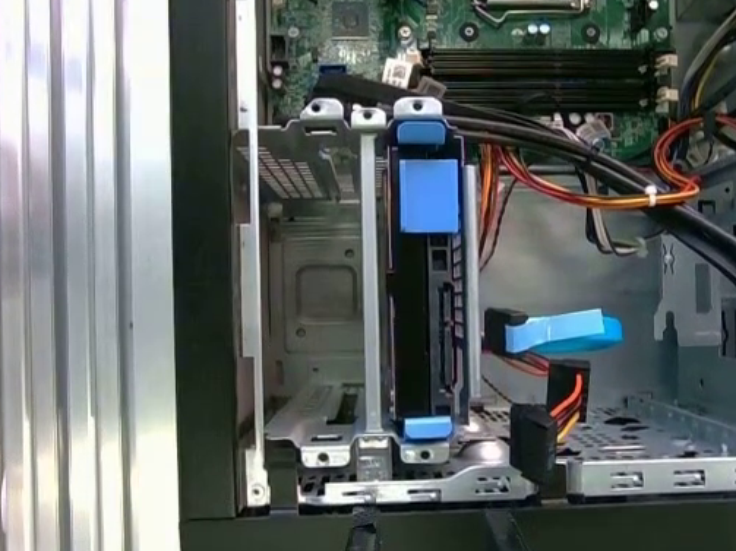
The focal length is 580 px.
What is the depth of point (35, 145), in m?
0.35
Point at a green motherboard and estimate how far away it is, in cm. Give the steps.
Position in the image: (332, 15)
Endpoints: (271, 33), (670, 33)
Apparent size = 670 − 271 = 399 px
True size ≈ 24.2 cm
Depth = focal length × true size ÷ apparent size = 580 × 24.2 ÷ 399 = 35.2 cm
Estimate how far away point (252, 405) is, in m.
0.20
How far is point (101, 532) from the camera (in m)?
0.36
